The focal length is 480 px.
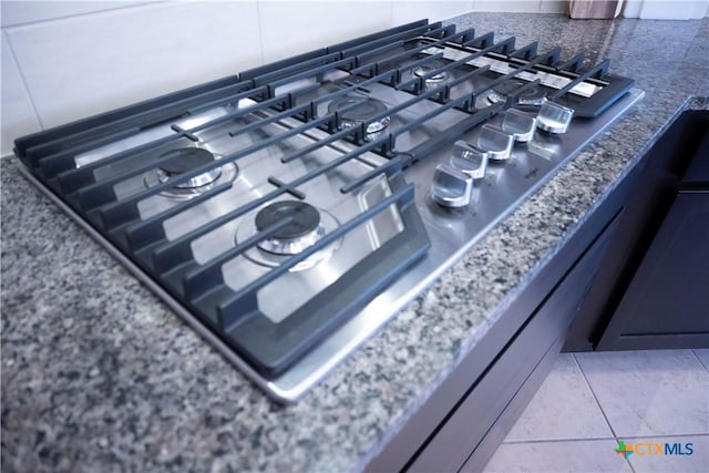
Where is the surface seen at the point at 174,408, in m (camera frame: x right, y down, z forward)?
(-0.14, 0.13, 0.38)

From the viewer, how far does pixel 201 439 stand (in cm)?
36

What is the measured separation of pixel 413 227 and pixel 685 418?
1.33 m

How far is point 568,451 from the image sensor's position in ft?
4.25

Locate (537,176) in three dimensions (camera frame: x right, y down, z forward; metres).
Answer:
(0.24, -0.08, 0.64)

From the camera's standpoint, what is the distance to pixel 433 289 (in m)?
0.48

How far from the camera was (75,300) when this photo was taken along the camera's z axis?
1.51 feet

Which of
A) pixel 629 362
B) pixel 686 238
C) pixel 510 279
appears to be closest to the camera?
pixel 510 279

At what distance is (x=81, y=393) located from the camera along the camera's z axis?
1.26 ft

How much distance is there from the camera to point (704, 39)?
118 cm

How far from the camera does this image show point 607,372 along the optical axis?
58.5 inches

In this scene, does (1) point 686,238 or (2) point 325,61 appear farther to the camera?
(1) point 686,238

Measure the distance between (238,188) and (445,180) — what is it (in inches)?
10.5

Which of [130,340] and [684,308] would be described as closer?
[130,340]

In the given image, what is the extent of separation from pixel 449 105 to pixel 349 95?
19cm

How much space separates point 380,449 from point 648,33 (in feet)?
4.22

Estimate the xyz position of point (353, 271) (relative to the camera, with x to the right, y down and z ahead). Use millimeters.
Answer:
(-1, 34, 471)

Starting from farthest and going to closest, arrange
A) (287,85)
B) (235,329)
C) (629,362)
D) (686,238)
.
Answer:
(629,362), (686,238), (287,85), (235,329)

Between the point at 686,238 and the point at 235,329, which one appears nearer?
the point at 235,329

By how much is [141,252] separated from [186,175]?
0.11m

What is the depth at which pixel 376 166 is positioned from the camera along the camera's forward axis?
24.9 inches

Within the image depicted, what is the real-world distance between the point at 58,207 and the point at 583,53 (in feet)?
3.32

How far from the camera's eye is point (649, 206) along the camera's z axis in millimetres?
1028
